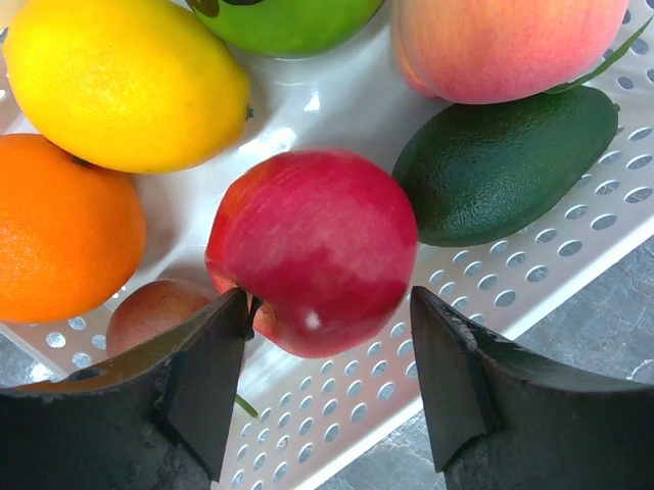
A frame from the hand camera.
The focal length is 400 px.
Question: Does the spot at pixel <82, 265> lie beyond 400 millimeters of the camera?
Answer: nope

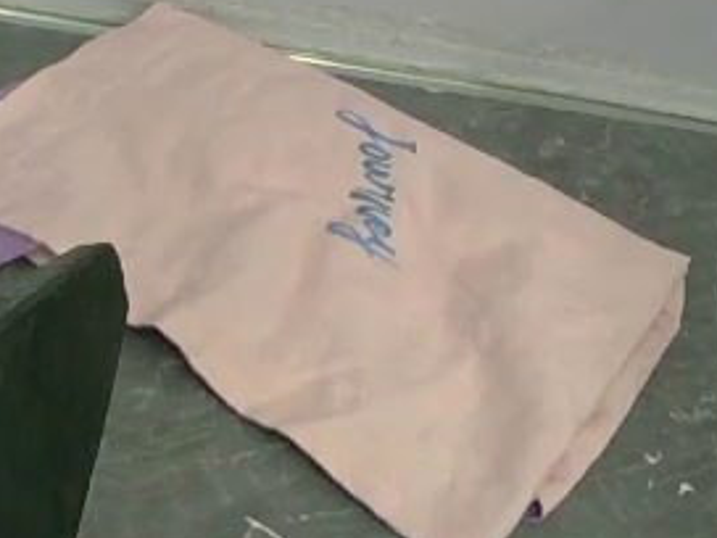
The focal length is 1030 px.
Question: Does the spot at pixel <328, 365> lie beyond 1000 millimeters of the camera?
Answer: nope

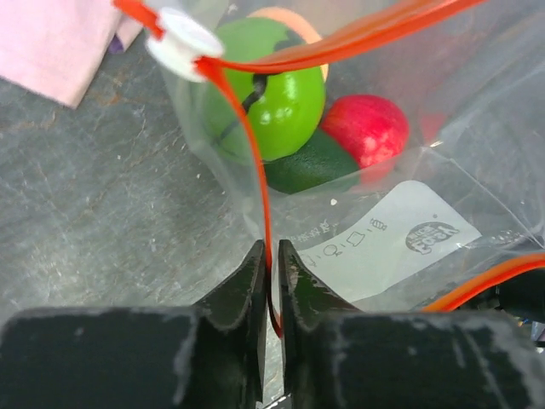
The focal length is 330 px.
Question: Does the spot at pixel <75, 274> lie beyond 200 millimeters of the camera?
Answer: yep

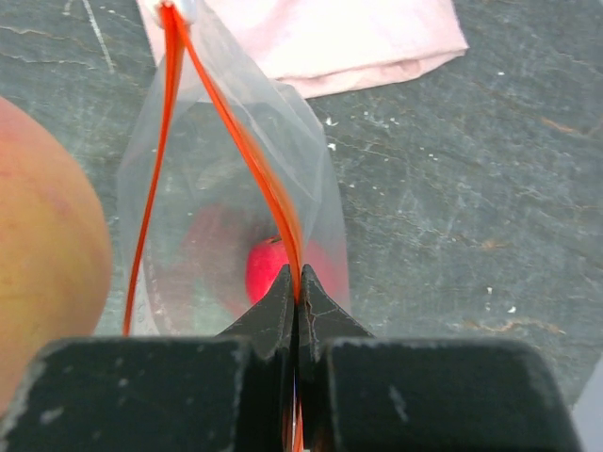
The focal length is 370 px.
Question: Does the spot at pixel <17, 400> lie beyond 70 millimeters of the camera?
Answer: nope

